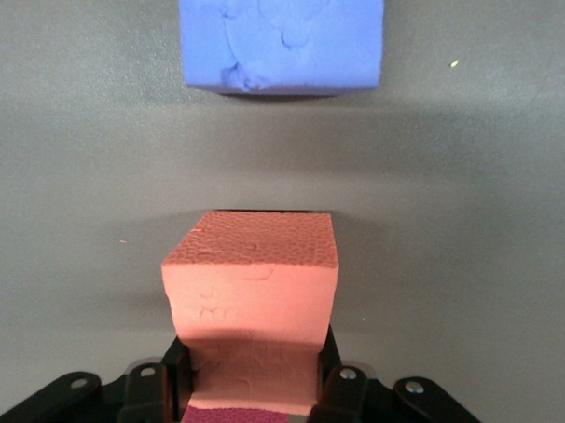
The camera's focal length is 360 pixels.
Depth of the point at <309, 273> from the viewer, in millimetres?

119 millimetres.

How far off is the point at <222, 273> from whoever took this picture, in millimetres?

120 millimetres.

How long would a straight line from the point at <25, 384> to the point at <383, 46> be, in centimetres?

27.0 centimetres.

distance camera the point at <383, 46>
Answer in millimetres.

164 millimetres.

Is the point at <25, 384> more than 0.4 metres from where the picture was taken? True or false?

False.

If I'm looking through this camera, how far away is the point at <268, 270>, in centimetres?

12.0 centimetres.

